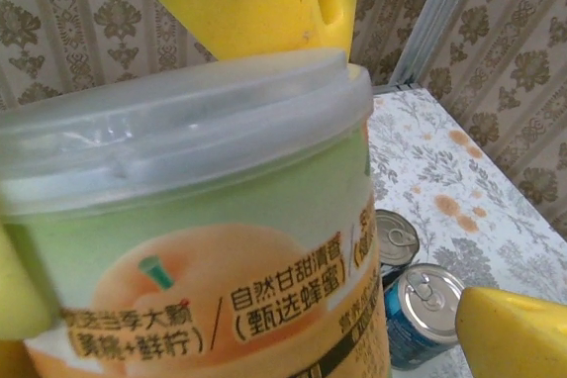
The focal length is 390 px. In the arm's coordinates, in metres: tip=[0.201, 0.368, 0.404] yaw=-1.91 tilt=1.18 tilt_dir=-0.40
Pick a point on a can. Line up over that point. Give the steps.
Can: pixel (422, 300)
Spot straight below the gripper: (266, 309)
Offset right in the image ≈ 0.207 m
Offset up in the image ≈ 0.125 m
Image right, in the arm's axes = (cos(yaw), sin(yaw)) = (cos(-1.91), sin(-1.91)) = (-0.333, -0.943)
Image up, in the arm's axes = (-sin(yaw), cos(yaw)) = (0.943, -0.333)
Move = offset right × image right + offset up × image up = 0.207 × (-0.333, -0.943) + 0.125 × (0.943, -0.333) = (0.049, -0.237) m
Goal = tip + move = (0.201, 0.368) + (0.049, -0.237) = (0.250, 0.131) m
Distance to move = √(0.049² + (-0.237)²) = 0.242 m
Lined up before moving (within 0.02 m)? 0.242 ≥ 0.02, so no
